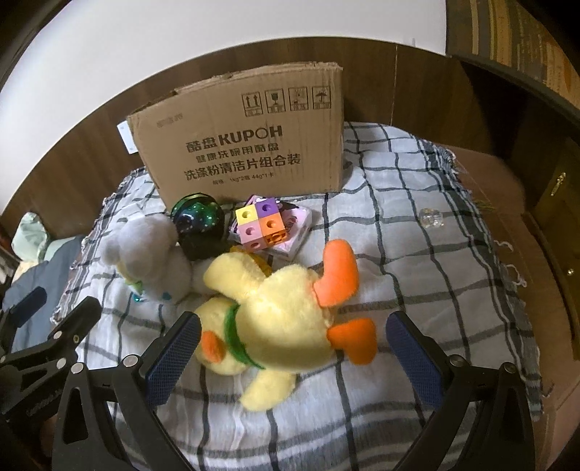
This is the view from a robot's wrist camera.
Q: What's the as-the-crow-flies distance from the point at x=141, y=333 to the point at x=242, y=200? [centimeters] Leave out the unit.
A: 19.3
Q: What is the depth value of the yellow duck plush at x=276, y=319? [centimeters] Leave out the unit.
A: 12.4
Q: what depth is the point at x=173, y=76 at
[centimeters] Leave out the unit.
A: 28.4
